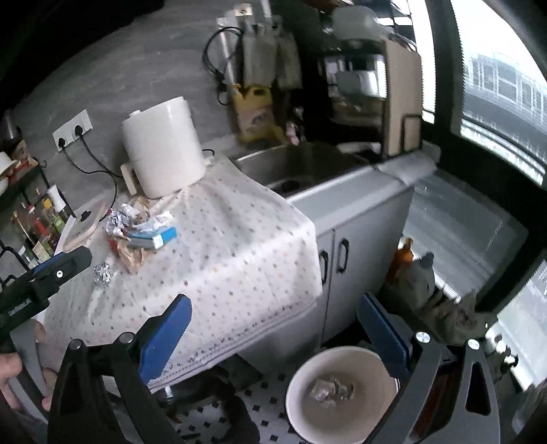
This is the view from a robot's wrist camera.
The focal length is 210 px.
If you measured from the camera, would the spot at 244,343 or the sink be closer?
The spot at 244,343
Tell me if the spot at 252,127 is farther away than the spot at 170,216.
Yep
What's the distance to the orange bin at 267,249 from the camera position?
Not in frame
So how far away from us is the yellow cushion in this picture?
Not found
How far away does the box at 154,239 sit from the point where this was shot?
13.1in
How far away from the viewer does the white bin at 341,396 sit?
17.6in
